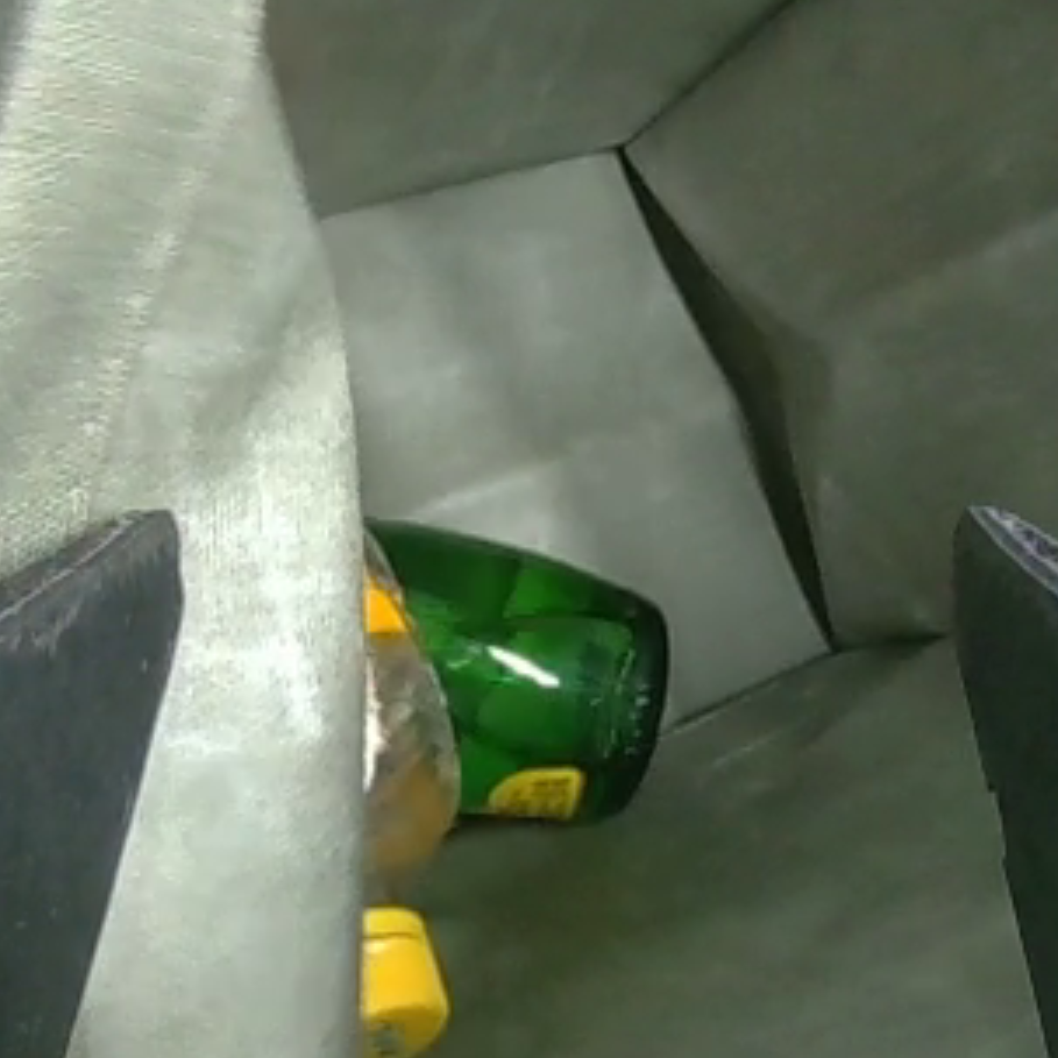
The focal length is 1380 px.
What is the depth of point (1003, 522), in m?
0.139
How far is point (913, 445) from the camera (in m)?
0.340
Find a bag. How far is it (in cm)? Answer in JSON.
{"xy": [647, 64], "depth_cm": 36.8}
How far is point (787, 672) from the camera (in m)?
0.423
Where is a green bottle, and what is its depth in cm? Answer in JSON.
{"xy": [546, 651], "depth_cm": 35.3}
